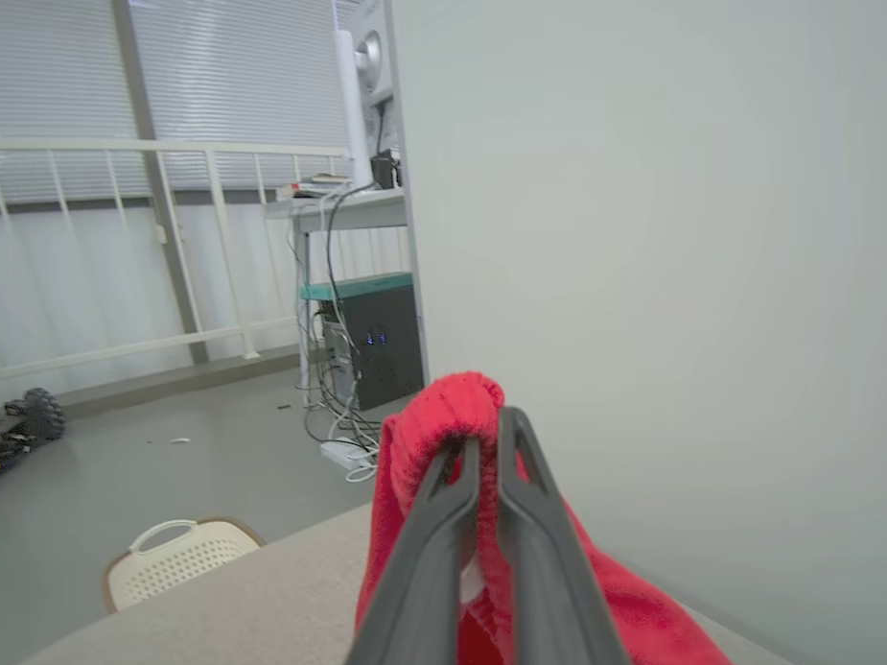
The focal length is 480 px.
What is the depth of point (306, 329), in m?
1.403
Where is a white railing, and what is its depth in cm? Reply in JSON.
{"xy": [245, 327], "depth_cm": 175.7}
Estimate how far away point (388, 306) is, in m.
1.386
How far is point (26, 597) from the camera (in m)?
0.862
